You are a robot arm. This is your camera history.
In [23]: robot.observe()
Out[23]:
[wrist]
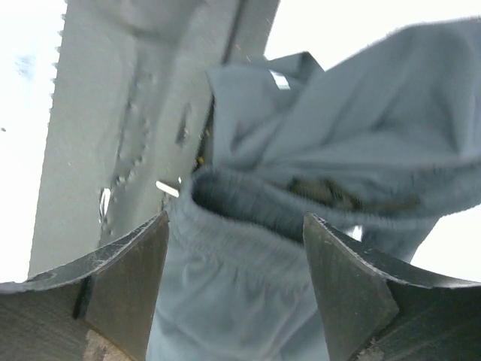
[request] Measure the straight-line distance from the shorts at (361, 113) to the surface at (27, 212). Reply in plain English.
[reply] roughly 26.4 centimeters
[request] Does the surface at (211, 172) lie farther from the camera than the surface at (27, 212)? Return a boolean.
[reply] false
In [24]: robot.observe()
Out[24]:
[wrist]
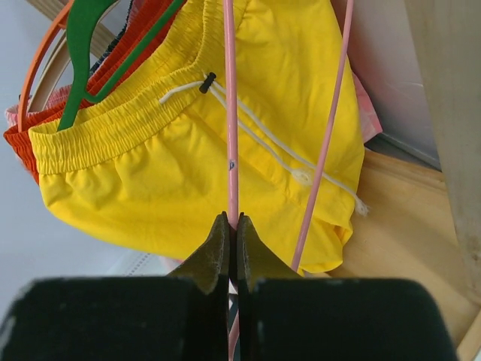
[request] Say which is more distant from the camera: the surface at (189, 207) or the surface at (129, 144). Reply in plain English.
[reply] That would be the surface at (189, 207).
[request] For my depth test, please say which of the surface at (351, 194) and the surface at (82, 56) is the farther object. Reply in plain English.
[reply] The surface at (351, 194) is more distant.
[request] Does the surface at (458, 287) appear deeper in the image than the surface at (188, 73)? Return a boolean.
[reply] true
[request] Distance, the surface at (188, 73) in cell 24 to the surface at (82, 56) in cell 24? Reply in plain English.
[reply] Somewhere around 10.2 centimeters.
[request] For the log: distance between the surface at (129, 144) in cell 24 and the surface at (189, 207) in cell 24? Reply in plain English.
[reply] Estimated: 11.3 centimeters.
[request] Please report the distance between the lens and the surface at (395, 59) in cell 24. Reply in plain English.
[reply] It's roughly 37.0 centimeters from the lens.
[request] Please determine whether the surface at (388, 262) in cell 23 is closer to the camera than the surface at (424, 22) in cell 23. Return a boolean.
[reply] true
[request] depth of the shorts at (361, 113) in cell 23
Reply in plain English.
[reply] The depth is 19.3 centimeters.
